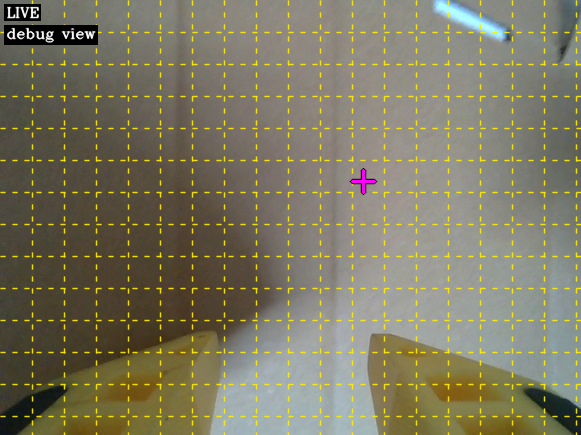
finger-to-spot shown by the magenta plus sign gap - 6.6 cm
